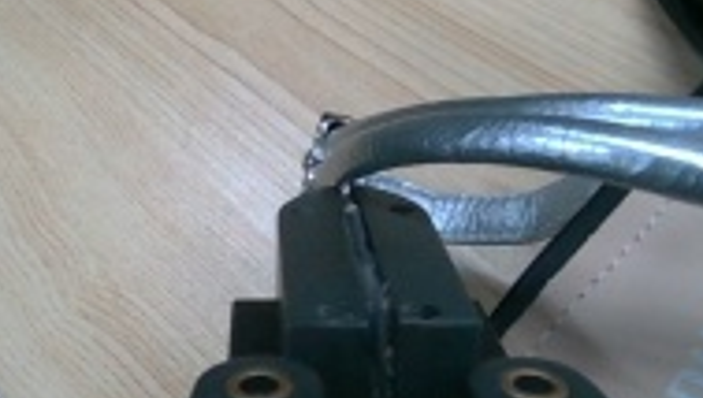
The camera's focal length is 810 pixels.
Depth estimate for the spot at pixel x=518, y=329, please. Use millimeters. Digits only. 124
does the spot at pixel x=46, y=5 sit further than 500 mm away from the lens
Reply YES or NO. NO
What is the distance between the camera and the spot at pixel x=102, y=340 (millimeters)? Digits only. 157
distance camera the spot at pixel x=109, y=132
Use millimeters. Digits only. 186
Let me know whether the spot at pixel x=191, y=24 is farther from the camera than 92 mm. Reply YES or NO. YES
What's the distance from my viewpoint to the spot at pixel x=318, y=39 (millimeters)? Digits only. 195
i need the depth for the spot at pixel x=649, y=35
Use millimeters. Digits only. 186
